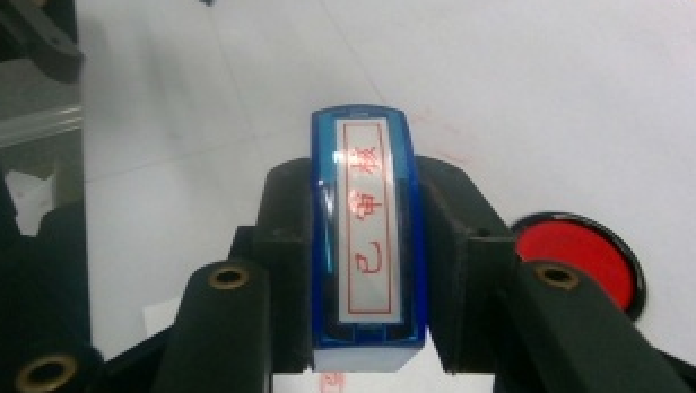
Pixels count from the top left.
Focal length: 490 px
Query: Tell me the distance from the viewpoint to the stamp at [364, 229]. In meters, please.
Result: 0.084 meters.
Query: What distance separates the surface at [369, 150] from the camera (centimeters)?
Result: 8.8 centimeters.
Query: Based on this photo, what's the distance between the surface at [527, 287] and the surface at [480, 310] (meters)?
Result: 0.010 meters.
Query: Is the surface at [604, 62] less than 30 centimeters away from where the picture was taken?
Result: No.
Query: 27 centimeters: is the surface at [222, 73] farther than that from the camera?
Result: Yes.
